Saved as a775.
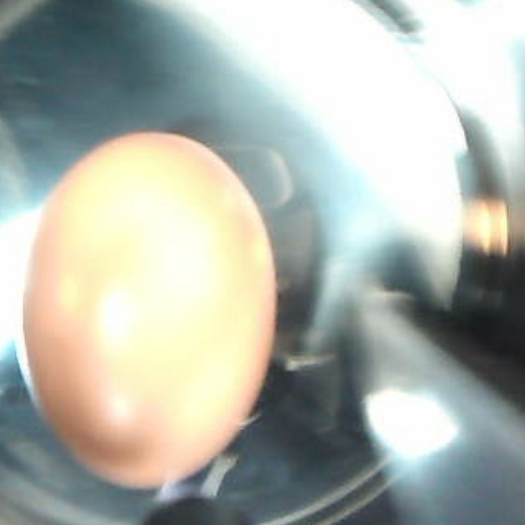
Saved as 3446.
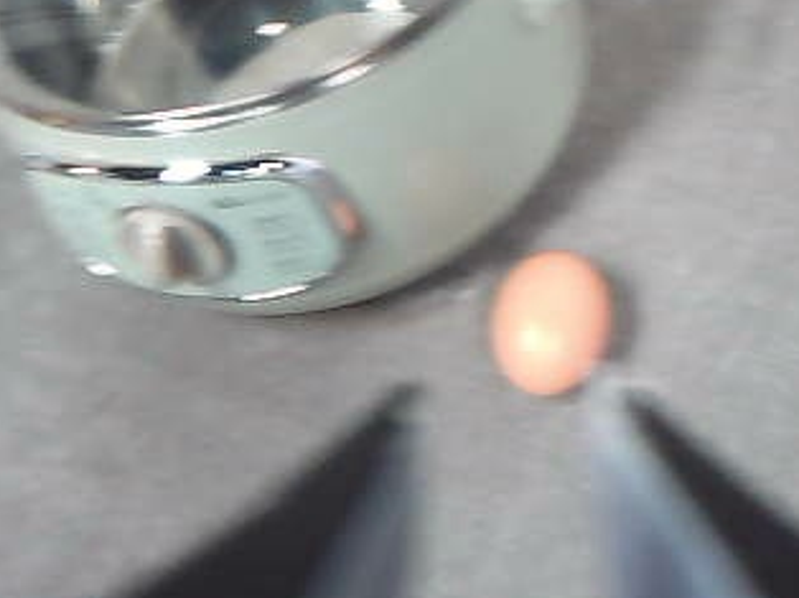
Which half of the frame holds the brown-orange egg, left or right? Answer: right
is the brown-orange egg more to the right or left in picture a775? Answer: left
